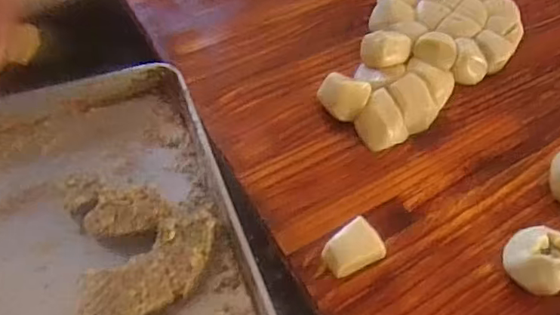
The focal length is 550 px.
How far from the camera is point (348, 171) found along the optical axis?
707 mm

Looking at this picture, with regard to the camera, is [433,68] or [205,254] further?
[433,68]

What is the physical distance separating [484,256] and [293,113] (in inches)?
12.07

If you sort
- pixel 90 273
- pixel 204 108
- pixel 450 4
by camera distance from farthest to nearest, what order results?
pixel 450 4, pixel 204 108, pixel 90 273

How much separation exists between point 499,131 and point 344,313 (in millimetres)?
353

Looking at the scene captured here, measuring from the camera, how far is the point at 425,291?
615mm

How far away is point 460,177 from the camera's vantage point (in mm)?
709

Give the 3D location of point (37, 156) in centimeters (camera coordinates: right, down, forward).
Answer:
(-30.9, -0.1, 72.6)

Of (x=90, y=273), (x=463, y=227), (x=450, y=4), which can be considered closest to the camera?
(x=90, y=273)

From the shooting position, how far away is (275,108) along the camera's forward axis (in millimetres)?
755

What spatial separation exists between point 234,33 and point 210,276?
37.3 cm

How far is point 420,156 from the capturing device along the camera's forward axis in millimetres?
723

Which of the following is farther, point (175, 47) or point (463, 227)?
point (175, 47)

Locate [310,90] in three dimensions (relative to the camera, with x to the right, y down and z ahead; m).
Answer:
(0.044, -0.095, 0.774)

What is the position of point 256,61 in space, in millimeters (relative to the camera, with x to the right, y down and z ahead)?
(-34, -141, 806)

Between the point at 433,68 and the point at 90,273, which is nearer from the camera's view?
the point at 90,273

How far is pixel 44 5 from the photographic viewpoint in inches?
32.42

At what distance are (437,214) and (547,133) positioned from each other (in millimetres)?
231

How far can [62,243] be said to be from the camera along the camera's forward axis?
0.667m

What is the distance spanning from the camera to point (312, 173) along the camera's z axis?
70.0 centimetres

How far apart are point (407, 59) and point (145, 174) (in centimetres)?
39.5

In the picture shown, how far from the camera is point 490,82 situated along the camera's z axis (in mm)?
805

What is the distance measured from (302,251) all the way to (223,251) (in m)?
0.099
